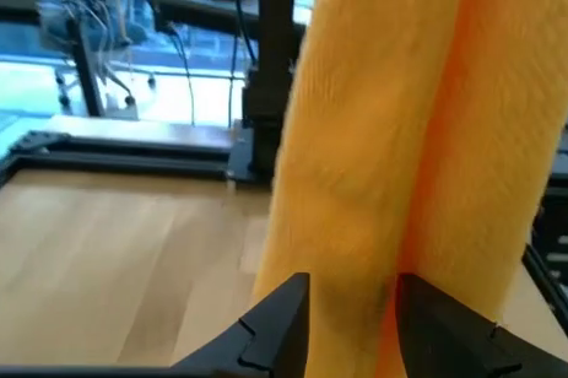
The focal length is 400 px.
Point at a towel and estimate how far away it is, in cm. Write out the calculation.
Location: (437, 79)
Opposite edges: (276, 177), (525, 239)
Apparent size = √((525 − 276)² + (239 − 177)²) = 257 px
Physical size ≈ 6.8 cm
Depth = focal length × physical size ÷ apparent size = 400 × 6.8 ÷ 257 = 10.6 cm
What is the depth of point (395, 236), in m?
0.105
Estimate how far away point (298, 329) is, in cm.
8.1
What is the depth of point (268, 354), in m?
0.063
